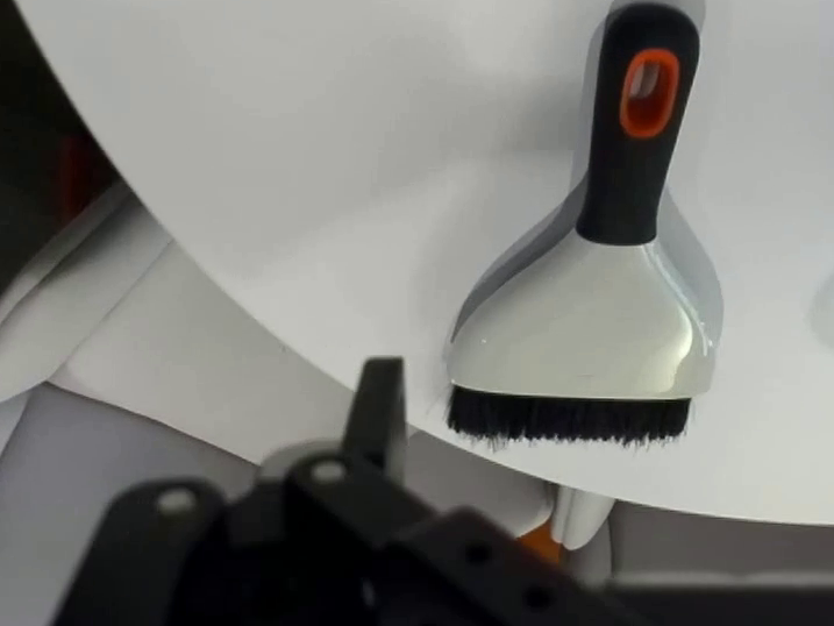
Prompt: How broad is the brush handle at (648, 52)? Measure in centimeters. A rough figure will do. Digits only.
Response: 3

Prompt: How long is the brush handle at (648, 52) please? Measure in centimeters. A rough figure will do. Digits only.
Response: 10

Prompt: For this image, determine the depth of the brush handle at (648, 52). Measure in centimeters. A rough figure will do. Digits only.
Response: 32

